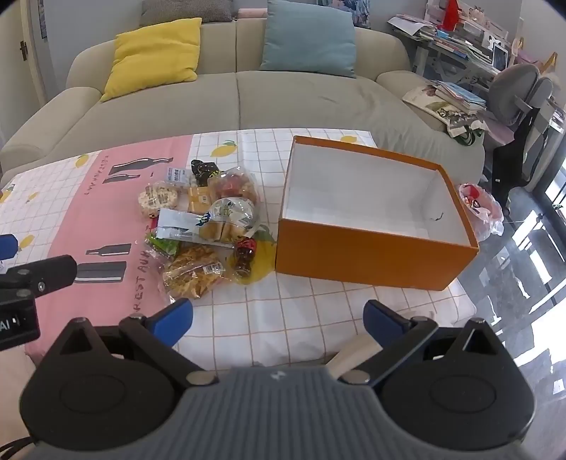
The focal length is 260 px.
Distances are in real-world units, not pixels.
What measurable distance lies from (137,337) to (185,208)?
43.2 cm

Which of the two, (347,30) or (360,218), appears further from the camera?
(347,30)

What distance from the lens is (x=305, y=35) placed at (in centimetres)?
94.5

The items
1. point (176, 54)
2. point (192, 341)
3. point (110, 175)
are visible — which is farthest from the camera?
point (176, 54)

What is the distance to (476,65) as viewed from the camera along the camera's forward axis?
73.4 cm

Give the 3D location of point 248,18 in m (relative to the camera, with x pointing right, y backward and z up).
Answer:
(-0.159, -1.006, 1.132)

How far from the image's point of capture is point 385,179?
47.8 centimetres

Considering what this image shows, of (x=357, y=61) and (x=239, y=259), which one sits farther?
(x=357, y=61)

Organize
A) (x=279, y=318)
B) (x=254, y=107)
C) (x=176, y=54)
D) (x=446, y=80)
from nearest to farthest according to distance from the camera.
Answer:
1. (x=279, y=318)
2. (x=254, y=107)
3. (x=176, y=54)
4. (x=446, y=80)

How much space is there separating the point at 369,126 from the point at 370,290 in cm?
60.2

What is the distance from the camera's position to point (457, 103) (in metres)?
0.806

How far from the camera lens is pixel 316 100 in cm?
80.7

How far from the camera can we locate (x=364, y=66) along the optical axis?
45.04 inches

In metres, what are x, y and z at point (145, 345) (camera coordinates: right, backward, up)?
(-0.041, -0.069, -0.033)

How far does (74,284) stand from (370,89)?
1.158 m

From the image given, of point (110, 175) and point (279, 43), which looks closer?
point (110, 175)

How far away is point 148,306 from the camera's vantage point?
1.117 feet

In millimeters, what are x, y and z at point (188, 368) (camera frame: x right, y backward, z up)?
(-24, -60, -34)

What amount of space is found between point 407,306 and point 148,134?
77.3cm

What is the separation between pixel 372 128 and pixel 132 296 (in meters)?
0.800

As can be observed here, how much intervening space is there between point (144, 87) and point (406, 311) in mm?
1176

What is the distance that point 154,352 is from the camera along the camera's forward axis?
0.065m

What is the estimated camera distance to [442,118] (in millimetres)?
826
